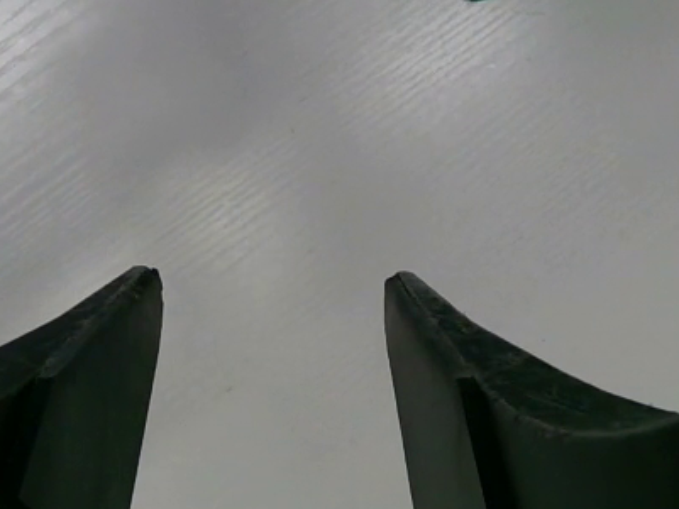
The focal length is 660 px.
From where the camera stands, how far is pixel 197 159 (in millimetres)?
219

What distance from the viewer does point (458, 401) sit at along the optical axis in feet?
0.277

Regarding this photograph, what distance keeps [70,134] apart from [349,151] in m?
0.094

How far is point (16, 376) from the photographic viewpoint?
0.084 meters

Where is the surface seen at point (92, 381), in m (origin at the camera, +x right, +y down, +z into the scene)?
(-0.037, 0.019, 0.099)

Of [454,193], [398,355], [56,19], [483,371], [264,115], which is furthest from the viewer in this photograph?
[454,193]

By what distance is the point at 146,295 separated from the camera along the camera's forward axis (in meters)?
0.133

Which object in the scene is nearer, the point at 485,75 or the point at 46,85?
the point at 46,85

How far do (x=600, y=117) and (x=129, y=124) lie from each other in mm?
178

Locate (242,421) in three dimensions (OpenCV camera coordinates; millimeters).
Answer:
(-38, 65, 262)

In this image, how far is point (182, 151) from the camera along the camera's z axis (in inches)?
8.52

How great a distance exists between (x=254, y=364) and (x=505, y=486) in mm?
194

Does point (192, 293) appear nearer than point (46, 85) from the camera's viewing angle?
No

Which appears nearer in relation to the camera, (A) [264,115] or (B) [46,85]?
(B) [46,85]

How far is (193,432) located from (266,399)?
0.030 metres

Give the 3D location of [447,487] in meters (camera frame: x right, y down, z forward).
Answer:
(0.015, 0.032, 0.093)

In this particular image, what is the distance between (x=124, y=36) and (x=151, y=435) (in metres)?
0.147

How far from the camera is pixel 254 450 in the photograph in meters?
0.269

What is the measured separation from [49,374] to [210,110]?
0.472 feet

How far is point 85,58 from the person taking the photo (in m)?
0.197

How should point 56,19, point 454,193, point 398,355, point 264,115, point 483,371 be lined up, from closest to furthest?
point 483,371 < point 398,355 < point 56,19 < point 264,115 < point 454,193

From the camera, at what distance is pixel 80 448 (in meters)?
0.095

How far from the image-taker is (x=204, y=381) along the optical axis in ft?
0.822
